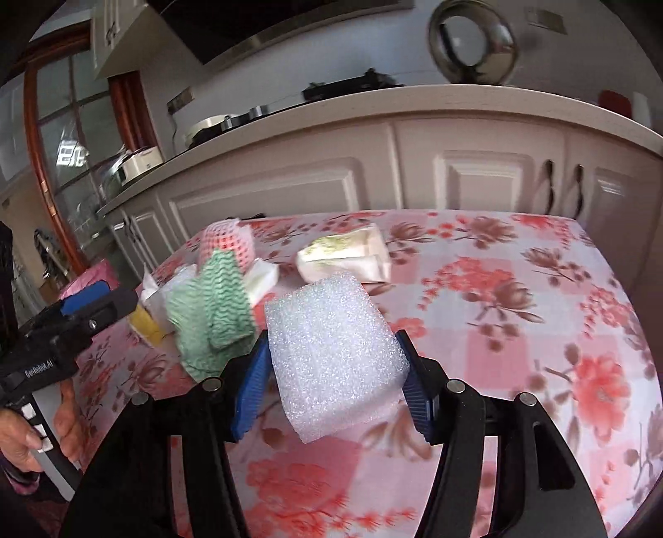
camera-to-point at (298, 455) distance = 14 cm
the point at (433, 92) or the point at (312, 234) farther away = the point at (312, 234)
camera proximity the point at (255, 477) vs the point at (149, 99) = the point at (255, 477)
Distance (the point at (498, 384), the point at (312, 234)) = 33 cm
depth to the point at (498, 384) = 15 cm
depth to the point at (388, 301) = 25 cm
